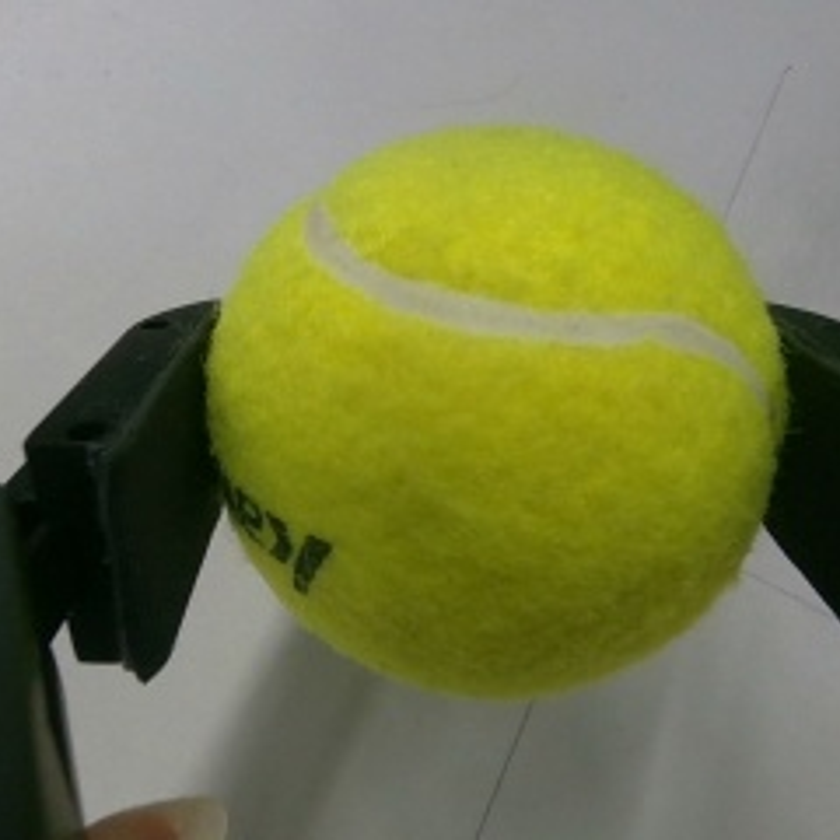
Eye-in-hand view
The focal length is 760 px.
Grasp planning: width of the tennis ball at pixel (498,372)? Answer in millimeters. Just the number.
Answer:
65
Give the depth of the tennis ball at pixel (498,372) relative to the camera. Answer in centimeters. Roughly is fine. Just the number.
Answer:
7
